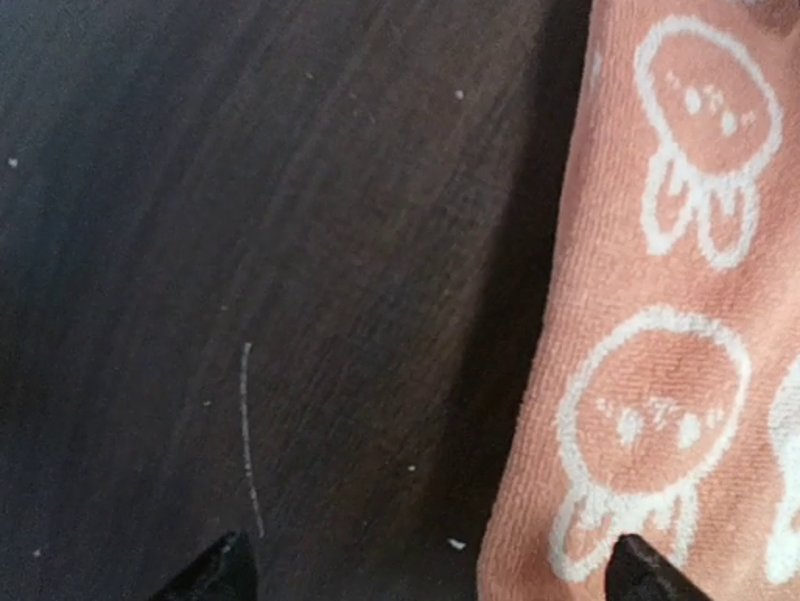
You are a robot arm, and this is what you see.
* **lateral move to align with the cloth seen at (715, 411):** Right by 2.6 in
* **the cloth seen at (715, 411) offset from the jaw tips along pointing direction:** 1.0 in
